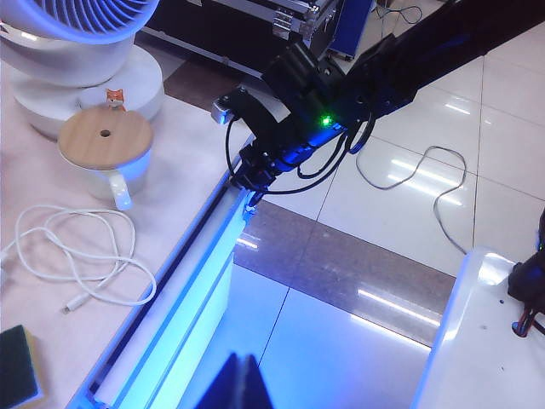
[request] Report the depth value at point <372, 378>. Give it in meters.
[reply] 1.15 m
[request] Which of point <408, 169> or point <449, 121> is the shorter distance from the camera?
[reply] point <408, 169>
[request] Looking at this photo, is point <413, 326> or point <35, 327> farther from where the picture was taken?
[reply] point <413, 326>
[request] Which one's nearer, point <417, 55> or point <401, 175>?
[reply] point <417, 55>
